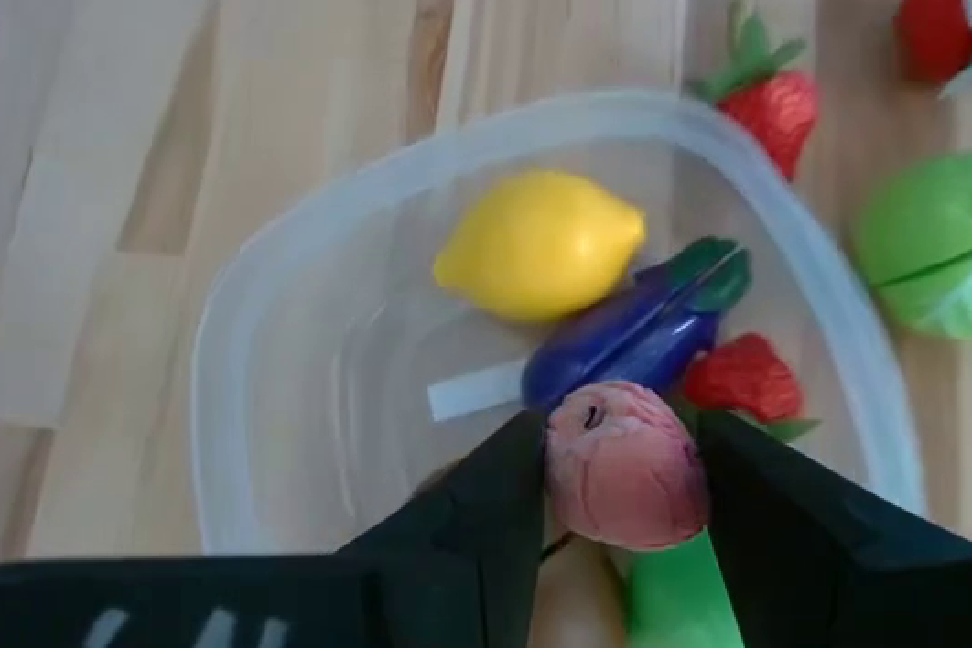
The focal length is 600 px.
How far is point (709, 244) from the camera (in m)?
0.165
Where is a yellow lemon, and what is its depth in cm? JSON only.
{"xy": [535, 246], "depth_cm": 15.7}
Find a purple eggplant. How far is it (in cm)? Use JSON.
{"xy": [626, 330], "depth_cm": 15.3}
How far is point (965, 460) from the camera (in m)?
0.168
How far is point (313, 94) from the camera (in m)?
0.223
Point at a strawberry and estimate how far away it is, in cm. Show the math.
Pixel: (742, 381)
Endpoints: (692, 362), (803, 388)
Span in pixels = √((803 - 692)² + (388 - 362)²) = 114 px
Physical span ≈ 2.8 cm
Depth = focal length · physical span / span in pixels = 600 · 2.8 / 114 = 14.7 cm
